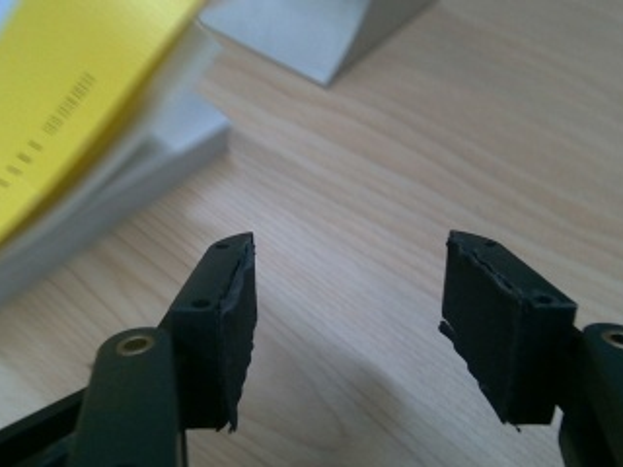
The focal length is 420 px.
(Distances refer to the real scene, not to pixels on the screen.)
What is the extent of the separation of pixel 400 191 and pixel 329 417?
9.0 cm

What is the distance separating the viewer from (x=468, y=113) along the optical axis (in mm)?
203

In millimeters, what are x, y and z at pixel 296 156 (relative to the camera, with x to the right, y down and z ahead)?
(-6, -31, 171)

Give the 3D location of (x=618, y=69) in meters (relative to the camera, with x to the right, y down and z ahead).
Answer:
(0.182, -0.098, 0.248)

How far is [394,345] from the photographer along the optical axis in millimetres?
129

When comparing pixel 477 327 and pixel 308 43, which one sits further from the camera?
pixel 308 43

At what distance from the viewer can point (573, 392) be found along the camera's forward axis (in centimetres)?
6.7

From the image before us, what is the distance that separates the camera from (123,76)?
0.107 m

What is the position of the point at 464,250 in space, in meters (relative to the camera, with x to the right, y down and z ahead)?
(0.032, 0.003, 0.089)

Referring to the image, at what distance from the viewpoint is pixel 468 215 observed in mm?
164

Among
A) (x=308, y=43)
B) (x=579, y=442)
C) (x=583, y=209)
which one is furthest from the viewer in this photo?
(x=308, y=43)

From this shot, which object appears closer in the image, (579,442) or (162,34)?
(579,442)

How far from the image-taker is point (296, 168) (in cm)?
16.7

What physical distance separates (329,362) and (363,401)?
0.046ft

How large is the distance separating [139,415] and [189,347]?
16 millimetres

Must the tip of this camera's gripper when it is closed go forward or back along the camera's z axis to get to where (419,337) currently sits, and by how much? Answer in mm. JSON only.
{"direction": "forward", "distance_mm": 19}

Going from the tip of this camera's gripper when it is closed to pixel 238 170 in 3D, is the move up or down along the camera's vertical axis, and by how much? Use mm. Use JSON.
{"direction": "up", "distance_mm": 31}

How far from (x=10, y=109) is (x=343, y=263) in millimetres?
104

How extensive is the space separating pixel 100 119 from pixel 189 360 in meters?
0.074

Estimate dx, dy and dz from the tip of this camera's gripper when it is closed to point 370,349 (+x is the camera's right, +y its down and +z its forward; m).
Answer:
(0.008, 0.028, 0.015)

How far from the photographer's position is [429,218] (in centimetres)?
16.1

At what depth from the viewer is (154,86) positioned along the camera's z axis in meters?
0.115

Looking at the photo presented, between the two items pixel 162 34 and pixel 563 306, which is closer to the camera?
pixel 563 306

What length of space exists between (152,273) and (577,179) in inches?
7.04

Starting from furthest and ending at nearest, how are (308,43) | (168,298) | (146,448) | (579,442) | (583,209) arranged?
(308,43) → (583,209) → (168,298) → (579,442) → (146,448)

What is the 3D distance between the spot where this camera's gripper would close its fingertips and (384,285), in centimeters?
3.4

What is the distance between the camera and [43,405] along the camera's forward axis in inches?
4.21
